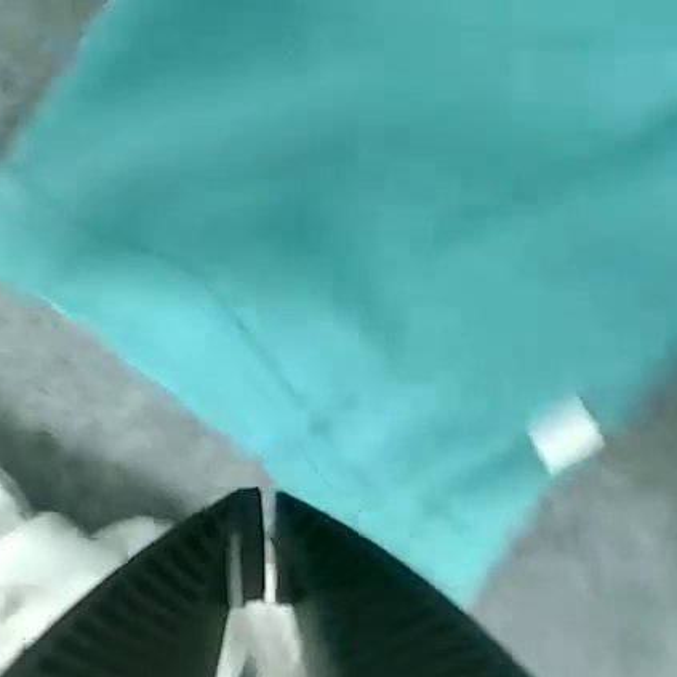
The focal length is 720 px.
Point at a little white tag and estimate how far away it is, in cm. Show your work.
Position in the image: (564, 434)
Opposite edges: (537, 451), (593, 418)
Apparent span = √((593 − 537)² + (451 − 418)²) = 65 px
Actual span ≈ 1.6 cm
Distance from the camera = focal length × actual span / apparent span = 720 × 1.6 / 65 = 17.7 cm
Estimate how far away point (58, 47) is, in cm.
16.4
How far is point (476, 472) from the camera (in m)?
0.187
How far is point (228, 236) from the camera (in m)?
0.174
